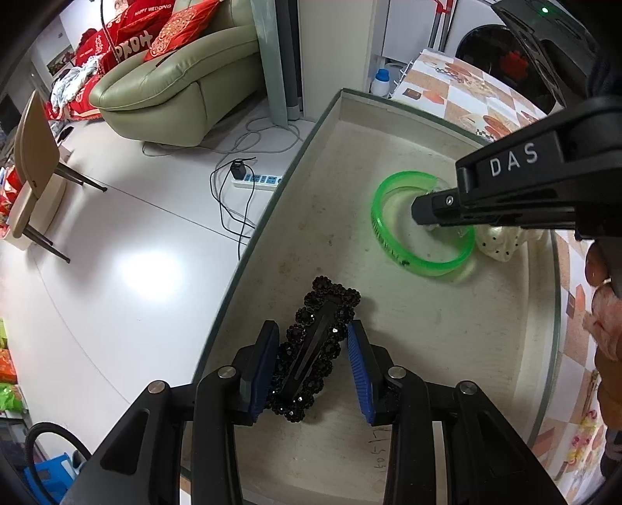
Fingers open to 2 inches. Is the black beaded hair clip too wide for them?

No.

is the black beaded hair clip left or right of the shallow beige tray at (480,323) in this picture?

Left.

